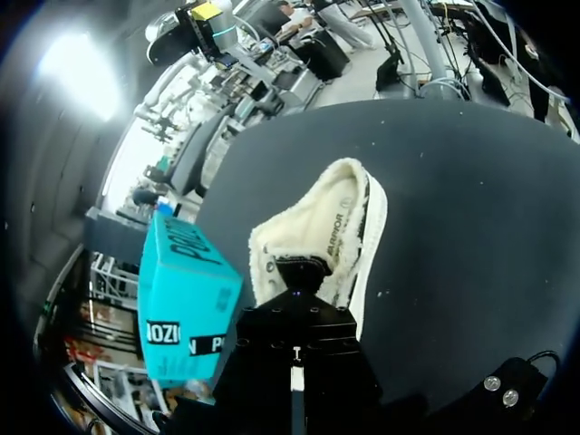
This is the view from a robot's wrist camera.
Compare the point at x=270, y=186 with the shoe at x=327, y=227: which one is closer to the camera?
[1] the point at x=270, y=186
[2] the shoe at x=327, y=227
2
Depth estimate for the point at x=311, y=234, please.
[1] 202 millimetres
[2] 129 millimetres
1
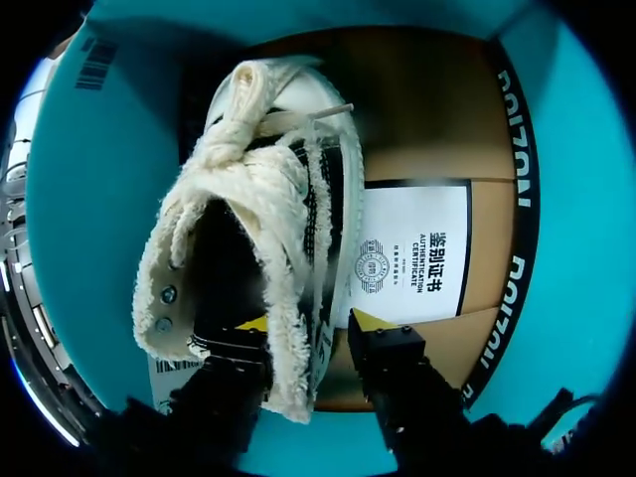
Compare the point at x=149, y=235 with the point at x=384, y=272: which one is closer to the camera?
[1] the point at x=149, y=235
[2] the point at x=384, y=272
1
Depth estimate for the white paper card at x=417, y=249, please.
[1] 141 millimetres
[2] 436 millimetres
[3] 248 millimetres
1
